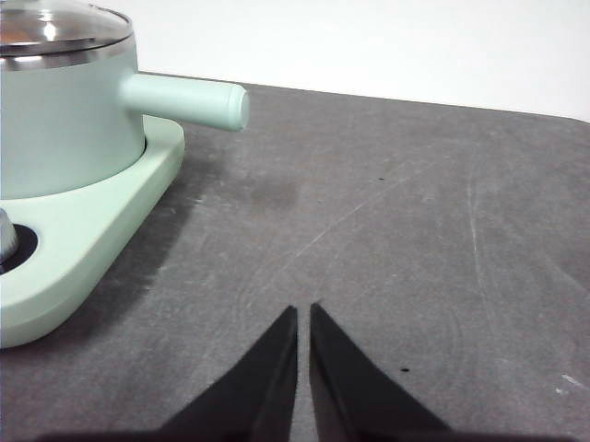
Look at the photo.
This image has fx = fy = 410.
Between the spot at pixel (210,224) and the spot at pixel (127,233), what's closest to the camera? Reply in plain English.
That would be the spot at pixel (127,233).
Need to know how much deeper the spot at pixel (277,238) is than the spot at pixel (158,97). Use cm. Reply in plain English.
Something like 6.6 centimetres.
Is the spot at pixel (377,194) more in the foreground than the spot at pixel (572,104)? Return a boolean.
true
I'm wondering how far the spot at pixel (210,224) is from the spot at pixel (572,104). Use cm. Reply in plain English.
~63.8 centimetres
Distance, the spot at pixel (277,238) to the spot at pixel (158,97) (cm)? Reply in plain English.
About 14.2 centimetres apart.
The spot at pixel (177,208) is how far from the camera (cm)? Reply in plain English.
Around 37.2 centimetres.
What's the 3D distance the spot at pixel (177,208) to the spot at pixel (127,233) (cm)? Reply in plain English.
Roughly 9.2 centimetres in a straight line.
